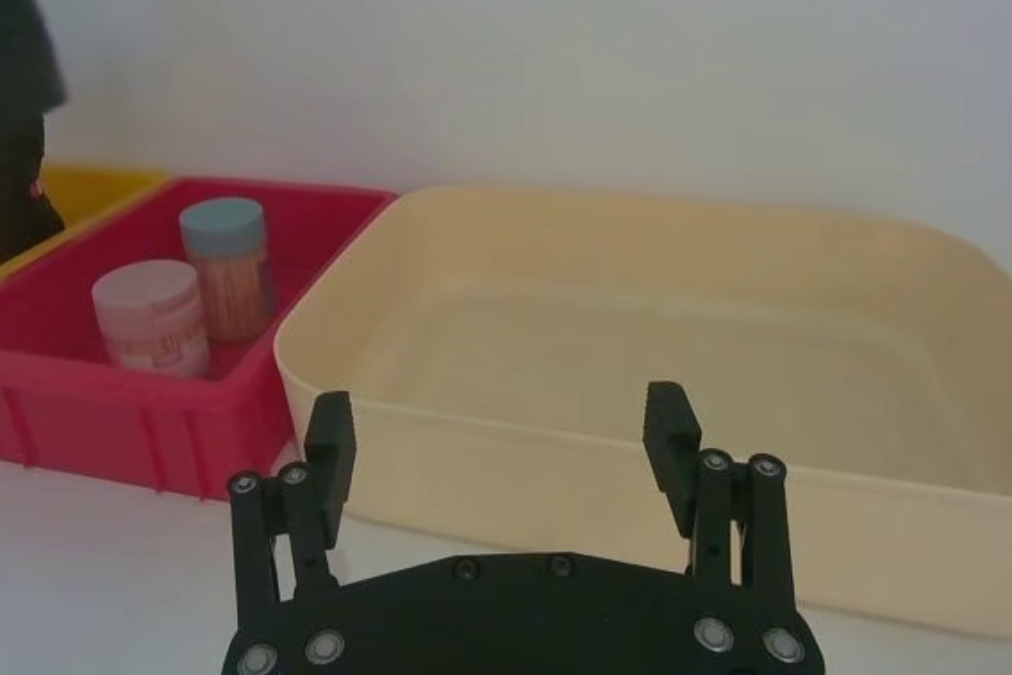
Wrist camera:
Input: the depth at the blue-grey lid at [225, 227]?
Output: 41.3 centimeters
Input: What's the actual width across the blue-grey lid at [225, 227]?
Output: 4.7 centimeters
